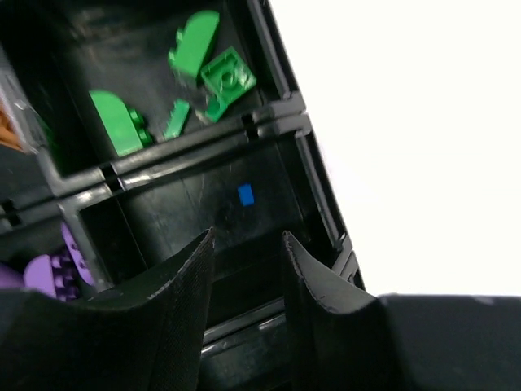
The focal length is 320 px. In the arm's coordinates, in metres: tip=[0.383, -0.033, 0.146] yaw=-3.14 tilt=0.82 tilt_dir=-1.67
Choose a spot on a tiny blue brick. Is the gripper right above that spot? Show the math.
Tiny blue brick: pixel (245, 189)
Going straight down, the gripper lands at: (237, 207)
Gap right in the image ~ 0.006 m
Gap up in the image ~ 0.016 m
Image right, in the arm's axes = (cos(yaw), sin(yaw)) = (cos(-3.14), sin(-3.14)) = (-1.000, -0.002)
Image up, in the arm's axes = (-sin(yaw), cos(yaw)) = (0.002, -1.000)
Move = gap right * image right + gap up * image up = 0.006 * (-1.000, -0.002) + 0.016 * (0.002, -1.000) = (-0.006, -0.016) m
Goal = tip + move = (0.383, -0.033) + (-0.006, -0.016) = (0.377, -0.049) m
Length of the move = sqrt((-0.006)**2 + (-0.016)**2) = 0.017 m
Lined up (within 0.02 m)? 0.017 < 0.02, so yes
